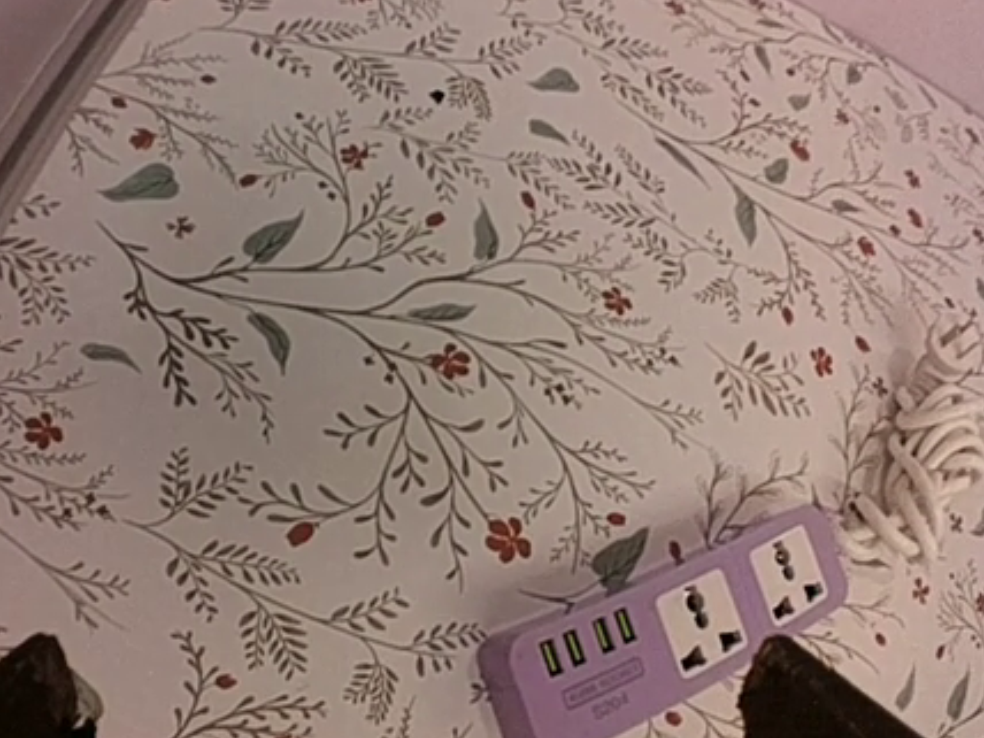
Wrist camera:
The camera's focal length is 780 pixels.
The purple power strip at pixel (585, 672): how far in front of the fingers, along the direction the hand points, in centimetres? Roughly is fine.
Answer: 10cm
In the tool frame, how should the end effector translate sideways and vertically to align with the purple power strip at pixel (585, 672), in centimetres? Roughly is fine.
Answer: 6cm to the right / 14cm down
